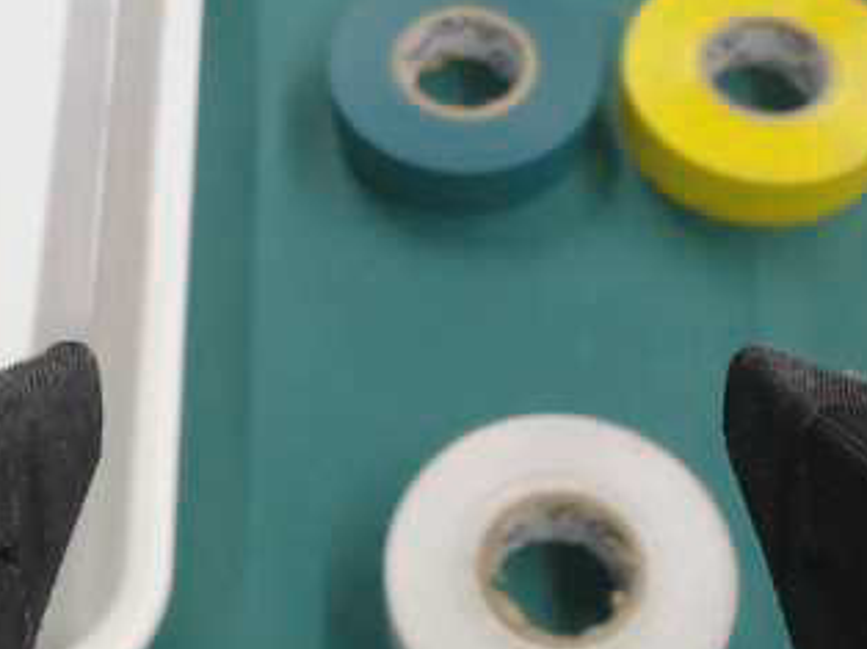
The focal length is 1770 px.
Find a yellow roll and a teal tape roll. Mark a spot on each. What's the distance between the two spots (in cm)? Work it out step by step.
Yellow roll: at (741, 161), depth ≈ 45.0 cm
Teal tape roll: at (429, 147), depth ≈ 45.1 cm
Difference across the image ≈ 7.9 cm
Depth difference = 45.1 - 45.0 = 0.1 cm
Distance = sqrt(difference across the image^2 + depth difference^2) = sqrt(7.9^2 + 0.1^2) = 7.9 cm
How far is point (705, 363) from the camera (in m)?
0.44
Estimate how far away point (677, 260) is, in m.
0.46
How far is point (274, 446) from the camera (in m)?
0.43
